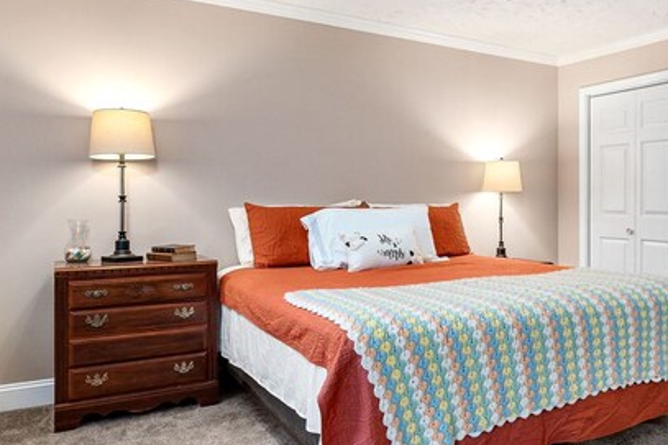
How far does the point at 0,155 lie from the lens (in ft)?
10.2

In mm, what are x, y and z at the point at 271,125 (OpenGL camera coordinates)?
(-394, 634, -3675)

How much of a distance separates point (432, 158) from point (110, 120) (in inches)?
88.8

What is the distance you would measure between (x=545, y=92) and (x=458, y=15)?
1411 mm

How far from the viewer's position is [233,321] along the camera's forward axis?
2.92 metres

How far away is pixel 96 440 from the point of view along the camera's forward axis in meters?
2.64

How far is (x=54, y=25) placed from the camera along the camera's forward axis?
3189 millimetres

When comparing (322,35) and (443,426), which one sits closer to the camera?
(443,426)

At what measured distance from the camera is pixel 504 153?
14.9 feet

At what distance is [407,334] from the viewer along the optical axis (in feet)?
5.77

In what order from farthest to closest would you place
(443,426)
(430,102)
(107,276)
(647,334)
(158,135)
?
(430,102)
(158,135)
(107,276)
(647,334)
(443,426)

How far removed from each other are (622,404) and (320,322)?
1.34m

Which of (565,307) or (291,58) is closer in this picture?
(565,307)

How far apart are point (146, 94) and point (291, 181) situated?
1001mm

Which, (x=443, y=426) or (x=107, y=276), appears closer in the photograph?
(x=443, y=426)

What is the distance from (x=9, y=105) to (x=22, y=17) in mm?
479

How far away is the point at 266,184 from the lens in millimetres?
3658

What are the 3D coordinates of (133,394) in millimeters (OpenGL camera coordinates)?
(-966, -843, -2866)

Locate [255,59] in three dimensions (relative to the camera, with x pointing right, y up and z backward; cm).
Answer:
(-49, 105, -362)

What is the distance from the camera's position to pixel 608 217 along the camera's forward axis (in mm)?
4346

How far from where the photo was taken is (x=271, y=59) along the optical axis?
3663 millimetres

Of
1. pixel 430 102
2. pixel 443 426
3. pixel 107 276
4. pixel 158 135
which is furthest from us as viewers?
pixel 430 102

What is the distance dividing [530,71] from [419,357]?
3.63 metres
